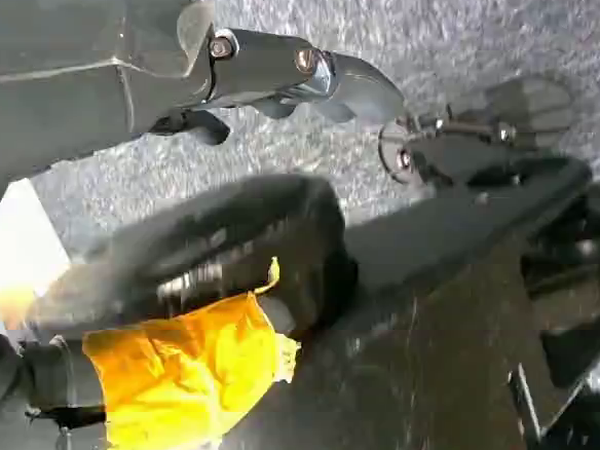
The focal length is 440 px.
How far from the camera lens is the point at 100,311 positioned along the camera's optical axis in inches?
4.74

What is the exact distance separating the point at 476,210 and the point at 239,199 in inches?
4.60

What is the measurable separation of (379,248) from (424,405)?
0.065 meters

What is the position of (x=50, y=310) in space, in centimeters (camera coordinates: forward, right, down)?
(13.2, -7.7, 2.6)

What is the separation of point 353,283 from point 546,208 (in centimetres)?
9.4

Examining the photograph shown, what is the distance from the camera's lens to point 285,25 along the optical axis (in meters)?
0.666

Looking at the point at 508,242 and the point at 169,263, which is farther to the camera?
the point at 508,242

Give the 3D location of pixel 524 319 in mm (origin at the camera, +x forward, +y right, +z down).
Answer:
(184, 92, 39)

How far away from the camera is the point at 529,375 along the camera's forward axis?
0.610ft

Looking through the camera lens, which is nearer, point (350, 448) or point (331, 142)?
point (350, 448)

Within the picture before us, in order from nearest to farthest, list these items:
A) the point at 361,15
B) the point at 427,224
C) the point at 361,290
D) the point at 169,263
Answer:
the point at 169,263, the point at 361,290, the point at 427,224, the point at 361,15

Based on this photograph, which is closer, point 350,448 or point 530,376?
point 350,448

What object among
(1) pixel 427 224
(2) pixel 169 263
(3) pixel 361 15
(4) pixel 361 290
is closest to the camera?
(2) pixel 169 263

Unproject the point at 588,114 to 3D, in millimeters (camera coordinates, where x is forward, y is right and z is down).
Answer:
(536, 339, -130)

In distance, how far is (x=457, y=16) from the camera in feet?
1.855

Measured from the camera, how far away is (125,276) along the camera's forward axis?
0.410 feet

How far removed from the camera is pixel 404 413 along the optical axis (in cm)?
15.0

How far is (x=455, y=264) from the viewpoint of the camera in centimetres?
16.4

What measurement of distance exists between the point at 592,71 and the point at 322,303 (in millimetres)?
538

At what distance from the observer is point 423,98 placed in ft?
2.002

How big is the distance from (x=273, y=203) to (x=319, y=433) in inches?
2.88

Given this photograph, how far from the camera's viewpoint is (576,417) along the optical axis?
0.298m
